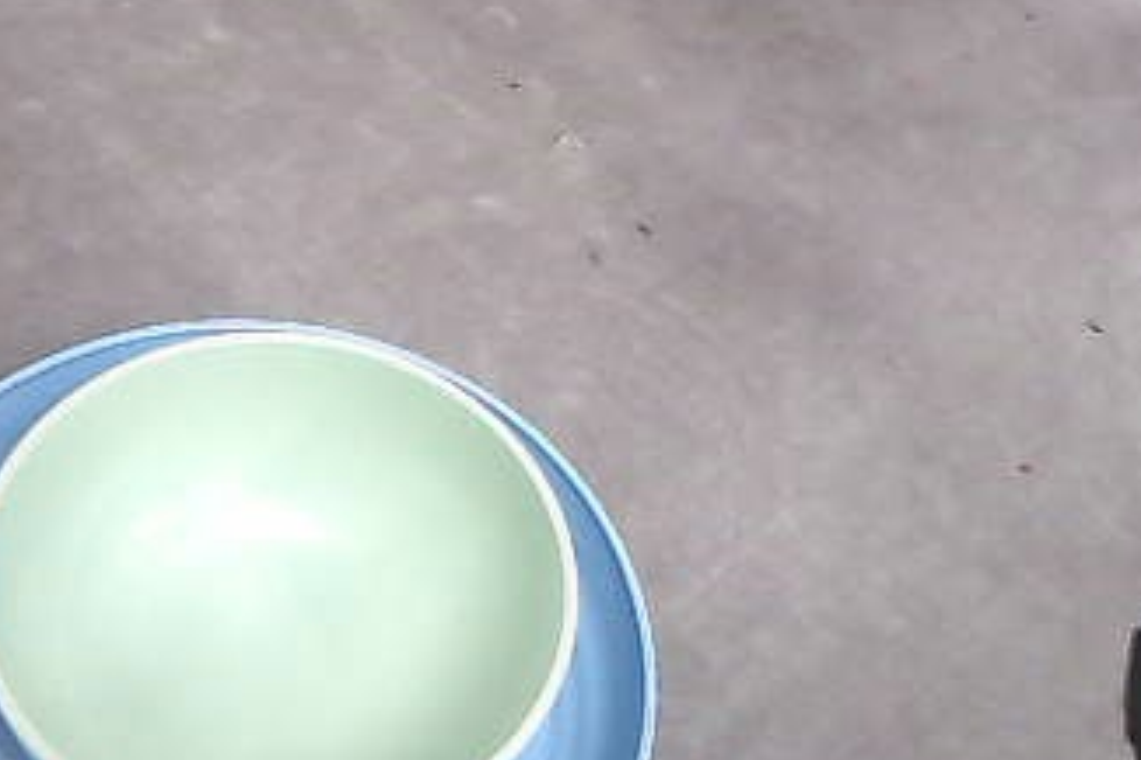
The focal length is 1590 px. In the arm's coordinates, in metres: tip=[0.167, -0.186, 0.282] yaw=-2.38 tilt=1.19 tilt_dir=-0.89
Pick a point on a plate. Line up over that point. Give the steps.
Plate: at (593, 754)
Going straight down, the gripper lands: below the image
Error right in the image ≈ 0.051 m
Error up in the image ≈ 0.133 m
Image right, in the arm's axes = (cos(yaw), sin(yaw)) = (cos(-2.38), sin(-2.38)) = (-0.724, -0.690)
Image up, in the arm's axes = (-sin(yaw), cos(yaw)) = (0.690, -0.724)
Move = error right × image right + error up × image up = 0.051 × (-0.724, -0.690) + 0.133 × (0.690, -0.724) = (0.055, -0.131) m
Target = tip + move = (0.167, -0.186) + (0.055, -0.131) = (0.222, -0.317) m
Length of the move = √(0.055² + (-0.131)²) = 0.142 m
Lined up to begin with (within 0.02 m)? 0.142 ≥ 0.02, so no
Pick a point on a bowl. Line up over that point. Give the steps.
Bowl: at (271, 583)
Going straight down, the gripper lands: below the image
Error right in the image ≈ -0.031 m
Error up in the image ≈ 0.182 m
Image right, in the arm's axes = (cos(yaw), sin(yaw)) = (cos(-2.38), sin(-2.38)) = (-0.724, -0.690)
Image up, in the arm's axes = (-sin(yaw), cos(yaw)) = (0.690, -0.724)
Move = error right × image right + error up × image up = -0.031 × (-0.724, -0.690) + 0.182 × (0.690, -0.724) = (0.148, -0.110) m
Target = tip + move = (0.167, -0.186) + (0.148, -0.110) = (0.315, -0.296) m
Length of the move = √(0.148² + (-0.110)²) = 0.184 m
Lined up to begin with (within 0.02 m)? 0.184 ≥ 0.02, so no
